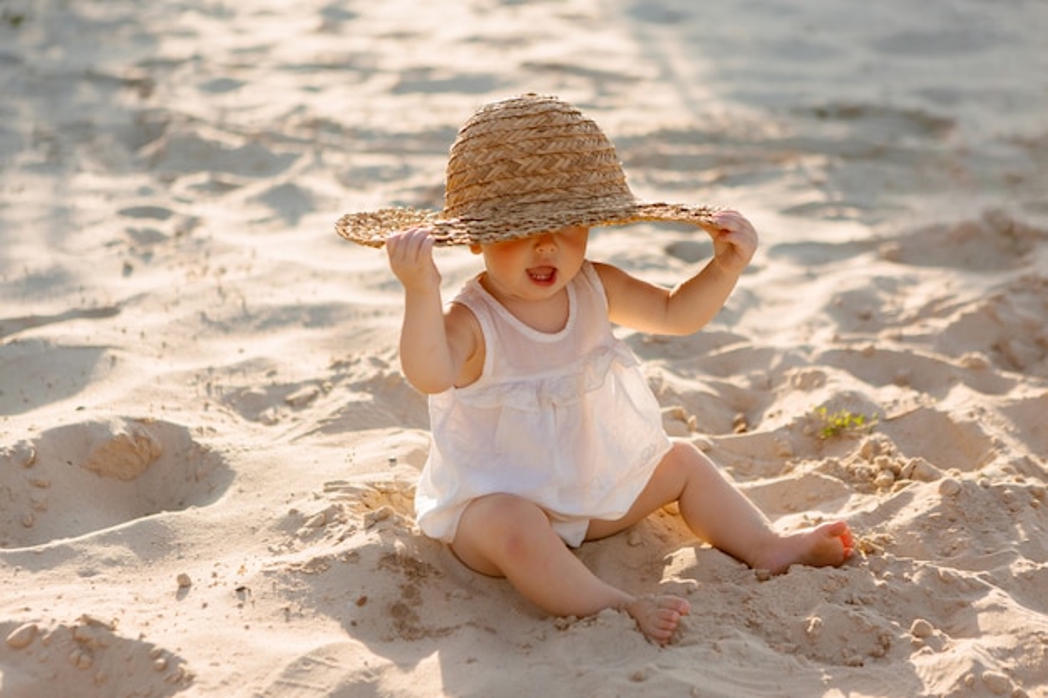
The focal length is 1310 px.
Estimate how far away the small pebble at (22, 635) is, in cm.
233.2
